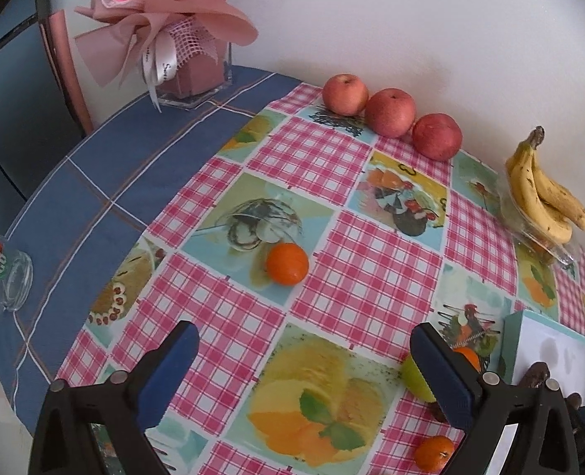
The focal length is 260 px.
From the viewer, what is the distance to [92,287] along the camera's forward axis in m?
0.197

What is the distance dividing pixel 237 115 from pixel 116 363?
0.343 m

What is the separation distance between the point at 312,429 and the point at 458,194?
328 millimetres

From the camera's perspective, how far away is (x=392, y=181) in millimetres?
281

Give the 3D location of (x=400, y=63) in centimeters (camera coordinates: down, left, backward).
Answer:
(-27.8, -16.6, -31.0)

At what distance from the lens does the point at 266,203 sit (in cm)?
25.7

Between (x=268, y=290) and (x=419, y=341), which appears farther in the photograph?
(x=268, y=290)

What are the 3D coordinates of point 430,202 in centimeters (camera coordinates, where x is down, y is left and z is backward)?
(-4.3, -16.5, -27.2)

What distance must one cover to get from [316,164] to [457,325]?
0.233 m

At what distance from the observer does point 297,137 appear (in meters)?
0.309

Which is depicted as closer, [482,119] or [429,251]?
[429,251]

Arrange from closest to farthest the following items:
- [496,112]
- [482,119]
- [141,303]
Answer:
[141,303] → [496,112] → [482,119]

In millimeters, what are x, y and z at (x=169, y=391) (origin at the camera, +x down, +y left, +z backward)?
(54, 44, -71)

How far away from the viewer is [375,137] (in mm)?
334

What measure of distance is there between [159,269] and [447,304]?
0.914 ft

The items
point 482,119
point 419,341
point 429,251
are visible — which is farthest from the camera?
point 482,119

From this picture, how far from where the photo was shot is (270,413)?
0.527ft

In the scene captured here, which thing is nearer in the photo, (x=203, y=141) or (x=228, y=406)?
(x=228, y=406)

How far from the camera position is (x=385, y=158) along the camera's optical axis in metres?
0.305

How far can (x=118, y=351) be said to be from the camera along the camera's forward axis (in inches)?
6.72

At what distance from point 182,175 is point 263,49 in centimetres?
32.3

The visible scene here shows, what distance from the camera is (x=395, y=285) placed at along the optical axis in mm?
220

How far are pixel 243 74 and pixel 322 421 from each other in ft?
1.771
